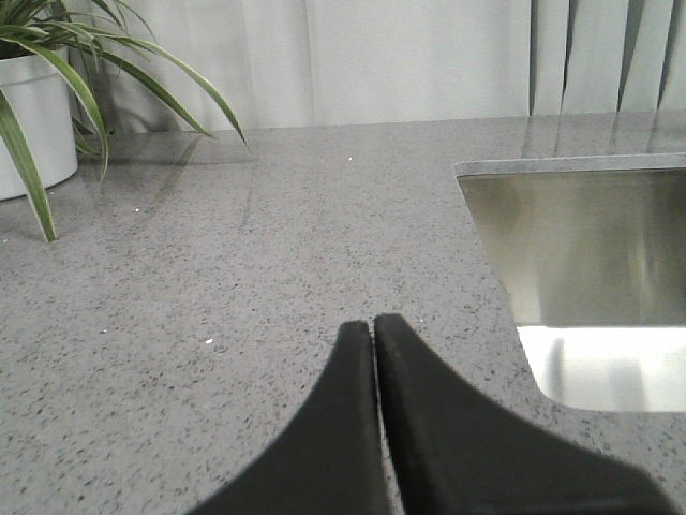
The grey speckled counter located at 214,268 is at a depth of 0.363 m.
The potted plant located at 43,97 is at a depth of 0.494 m.
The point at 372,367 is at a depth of 0.092 m.
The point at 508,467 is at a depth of 0.058 m.
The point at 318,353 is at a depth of 0.273 m.
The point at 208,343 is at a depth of 0.286 m.
